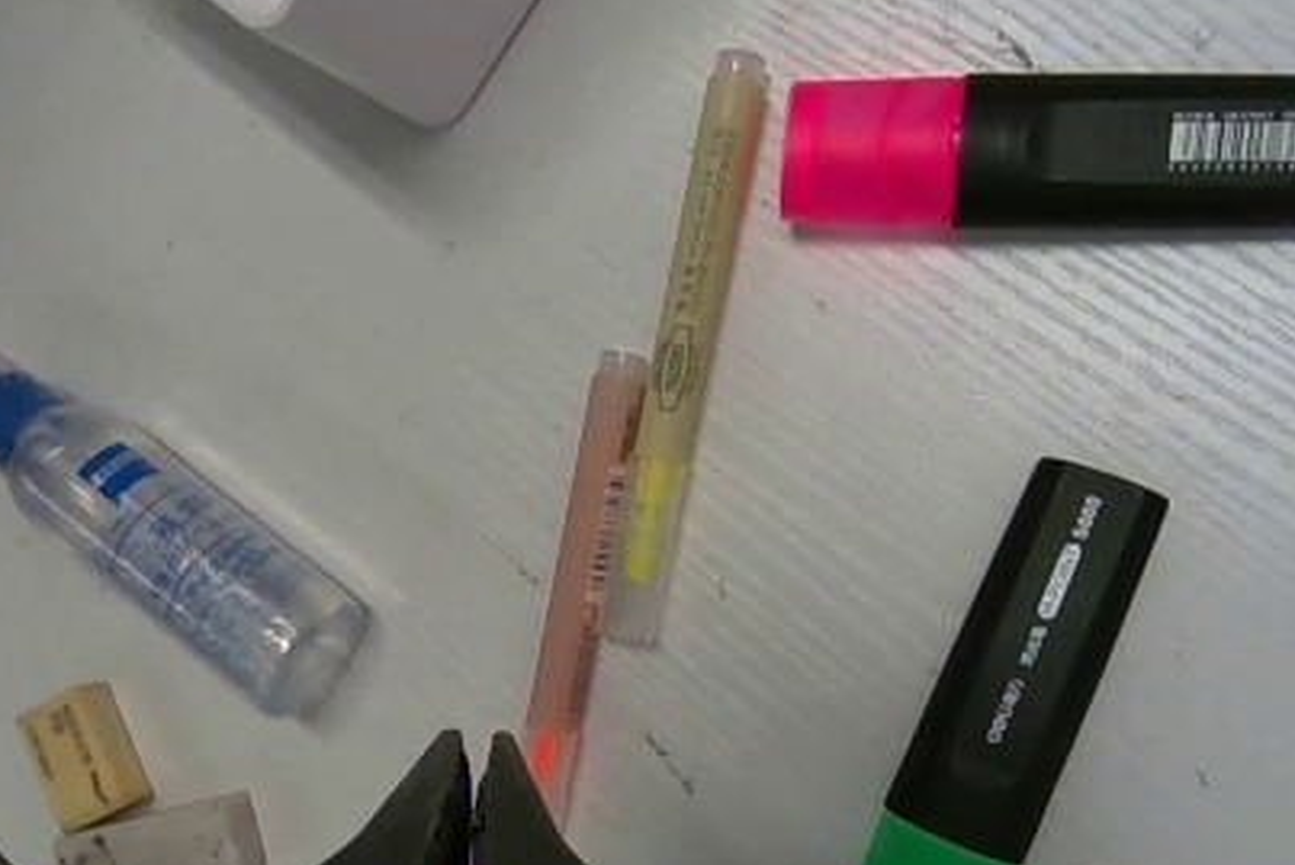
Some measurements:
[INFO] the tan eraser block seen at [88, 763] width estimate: 0.9 in
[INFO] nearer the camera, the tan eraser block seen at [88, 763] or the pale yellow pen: The pale yellow pen
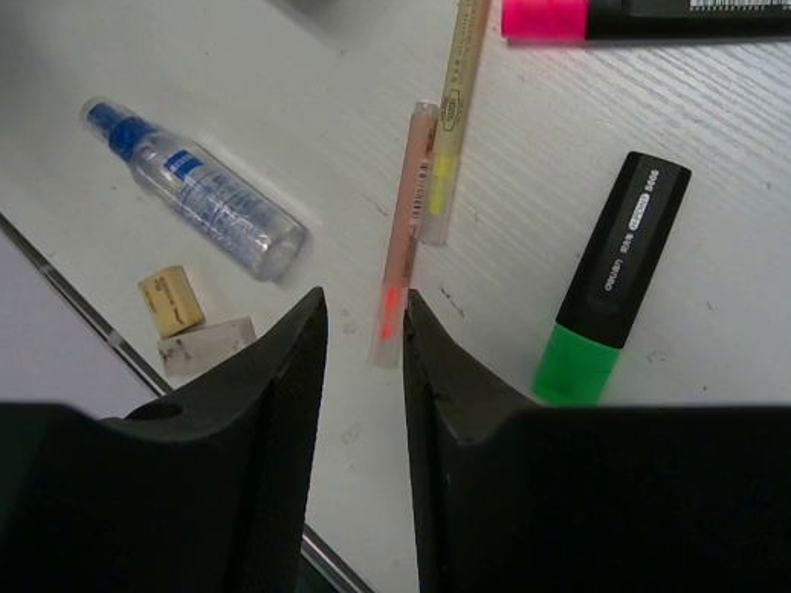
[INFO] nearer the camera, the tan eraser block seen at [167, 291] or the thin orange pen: The thin orange pen
